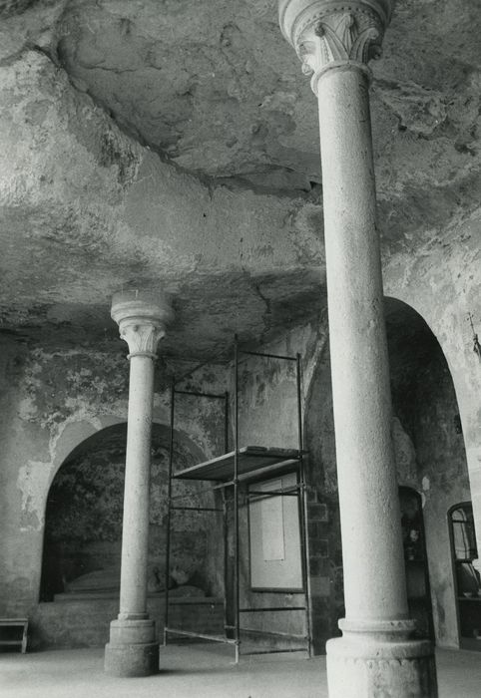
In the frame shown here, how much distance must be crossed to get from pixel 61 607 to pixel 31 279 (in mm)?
4669

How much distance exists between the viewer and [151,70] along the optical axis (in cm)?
607

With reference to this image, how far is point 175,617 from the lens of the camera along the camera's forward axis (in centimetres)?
1036

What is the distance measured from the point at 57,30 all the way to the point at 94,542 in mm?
8260

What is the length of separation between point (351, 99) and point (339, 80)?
16 cm

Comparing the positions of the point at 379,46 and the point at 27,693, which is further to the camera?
the point at 27,693

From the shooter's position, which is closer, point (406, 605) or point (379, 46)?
point (406, 605)

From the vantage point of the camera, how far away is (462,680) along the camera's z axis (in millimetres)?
6695

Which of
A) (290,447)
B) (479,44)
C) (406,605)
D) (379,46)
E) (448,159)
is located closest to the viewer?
(406,605)

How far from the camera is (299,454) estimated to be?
352 inches

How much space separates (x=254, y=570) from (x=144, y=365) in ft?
12.0

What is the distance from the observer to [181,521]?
475 inches

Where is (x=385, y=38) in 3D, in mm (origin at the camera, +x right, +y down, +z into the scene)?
(1107, -2369, 5414)

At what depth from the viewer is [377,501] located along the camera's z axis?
11.5ft

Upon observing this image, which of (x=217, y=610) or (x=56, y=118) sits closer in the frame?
(x=56, y=118)

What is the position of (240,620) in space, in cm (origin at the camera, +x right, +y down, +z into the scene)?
(1, 388, 1012)

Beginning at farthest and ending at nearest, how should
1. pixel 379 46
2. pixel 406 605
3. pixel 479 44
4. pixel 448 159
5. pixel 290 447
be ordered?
pixel 290 447, pixel 448 159, pixel 479 44, pixel 379 46, pixel 406 605

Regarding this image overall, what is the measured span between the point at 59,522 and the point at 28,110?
719cm

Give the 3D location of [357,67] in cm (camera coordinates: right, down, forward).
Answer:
(71, -171, 431)

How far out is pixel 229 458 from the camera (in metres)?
8.67

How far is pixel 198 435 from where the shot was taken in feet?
36.8

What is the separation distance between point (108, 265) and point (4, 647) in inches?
214

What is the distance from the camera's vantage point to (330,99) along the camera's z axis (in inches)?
168
